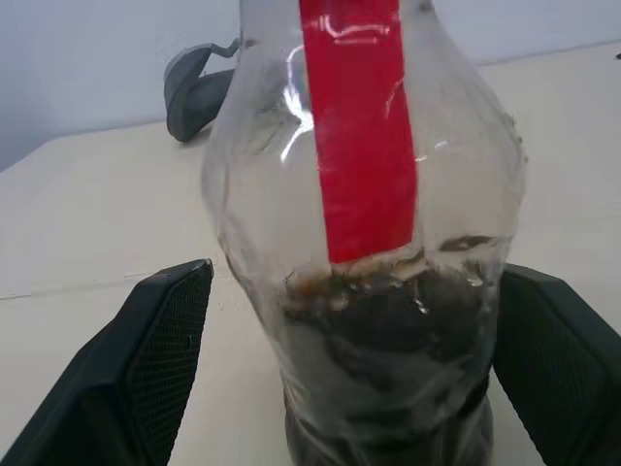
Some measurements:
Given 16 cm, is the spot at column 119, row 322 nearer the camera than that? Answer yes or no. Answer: Yes
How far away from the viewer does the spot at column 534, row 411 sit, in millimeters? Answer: Roughly 72 mm from the viewpoint.
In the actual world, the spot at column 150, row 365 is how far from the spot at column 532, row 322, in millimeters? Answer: Close to 70 mm.
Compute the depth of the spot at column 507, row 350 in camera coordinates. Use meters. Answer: 0.080 m, roughly.
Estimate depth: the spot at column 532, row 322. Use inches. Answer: 2.9 in, roughly.
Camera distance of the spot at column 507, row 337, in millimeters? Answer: Maybe 80 mm.
